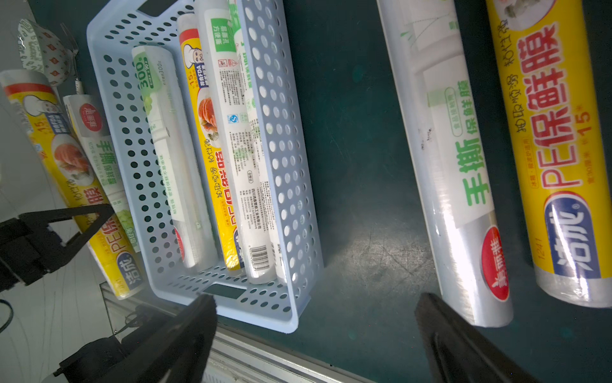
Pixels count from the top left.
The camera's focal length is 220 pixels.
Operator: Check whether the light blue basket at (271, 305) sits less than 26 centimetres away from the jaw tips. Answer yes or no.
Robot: yes
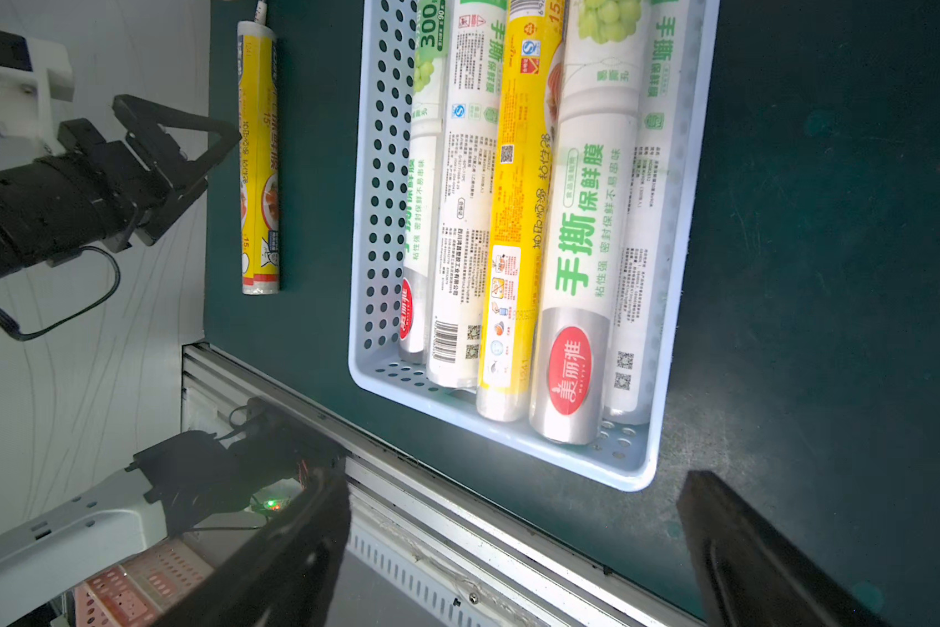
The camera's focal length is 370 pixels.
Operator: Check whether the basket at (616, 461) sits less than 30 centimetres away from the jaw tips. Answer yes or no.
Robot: yes
